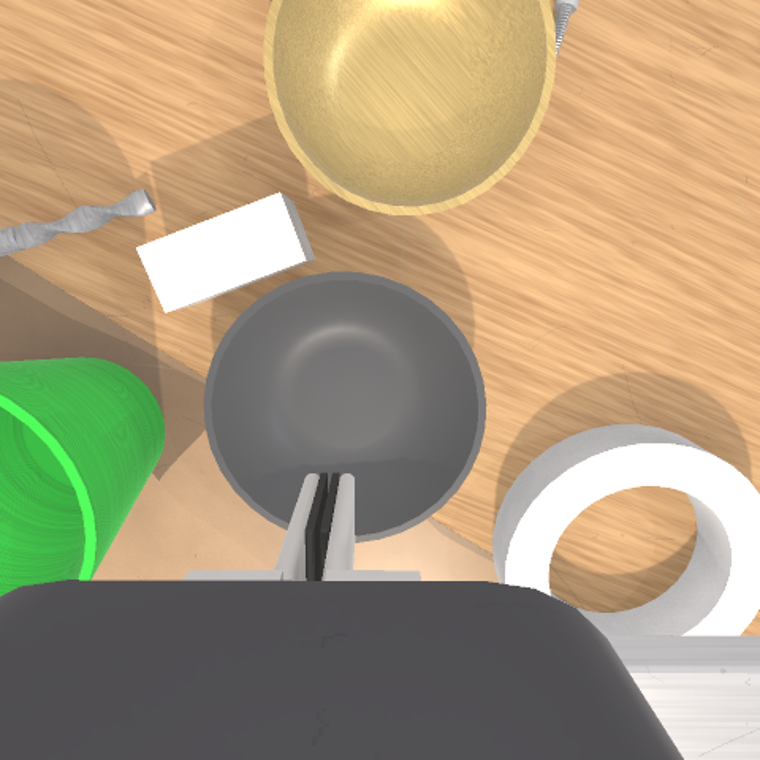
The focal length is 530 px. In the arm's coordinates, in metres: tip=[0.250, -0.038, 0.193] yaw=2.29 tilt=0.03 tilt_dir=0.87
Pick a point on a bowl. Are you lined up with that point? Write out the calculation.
Bowl: pixel (345, 399)
Spot straight below the gripper: (349, 393)
Error right in the picture ≈ -0.002 m
Error up in the picture ≈ -0.002 m
Picture right, in the arm's axes = (cos(yaw), sin(yaw)) = (cos(2.29), sin(2.29)) = (-0.659, 0.752)
Picture up, in the arm's axes = (-sin(yaw), cos(yaw)) = (-0.752, -0.659)
Move = error right × picture right + error up × picture up = -0.002 × (-0.659, 0.752) + (-0.002) × (-0.752, -0.659) = (0.003, 0.000) m
Goal = tip + move = (0.250, -0.038) + (0.003, 0.000) = (0.253, -0.038) m
Length of the move = √(0.003² + 0.000²) = 0.003 m
Lined up (within 0.02 m)? 0.003 < 0.02, so yes
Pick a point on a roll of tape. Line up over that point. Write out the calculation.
Roll of tape: pixel (634, 459)
Spot straight below the gripper: (349, 393)
Error right in the picture ≈ 0.113 m
Error up in the picture ≈ -0.021 m
Picture right, in the arm's axes = (cos(yaw), sin(yaw)) = (cos(2.29), sin(2.29)) = (-0.659, 0.752)
Picture up, in the arm's axes = (-sin(yaw), cos(yaw)) = (-0.752, -0.659)
Move = error right × picture right + error up × picture up = 0.113 × (-0.659, 0.752) + (-0.021) × (-0.752, -0.659) = (-0.059, 0.099) m
Goal = tip + move = (0.250, -0.038) + (-0.059, 0.099) = (0.191, 0.061) m
Length of the move = √((-0.059)² + 0.099²) = 0.115 m
Lined up already (within 0.02 m)? 0.115 ≥ 0.02, so no
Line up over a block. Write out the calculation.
Block: pixel (227, 252)
Spot straight below the gripper: (349, 393)
Error right in the picture ≈ -0.041 m
Error up in the picture ≈ 0.058 m
Picture right, in the arm's axes = (cos(yaw), sin(yaw)) = (cos(2.29), sin(2.29)) = (-0.659, 0.752)
Picture up, in the arm's axes = (-sin(yaw), cos(yaw)) = (-0.752, -0.659)
Move = error right × picture right + error up × picture up = -0.041 × (-0.659, 0.752) + 0.058 × (-0.752, -0.659) = (-0.017, -0.069) m
Goal = tip + move = (0.250, -0.038) + (-0.017, -0.069) = (0.233, -0.107) m
Length of the move = √((-0.017)² + (-0.069)²) = 0.071 m
Lined up already (within 0.02 m)? 0.071 ≥ 0.02, so no
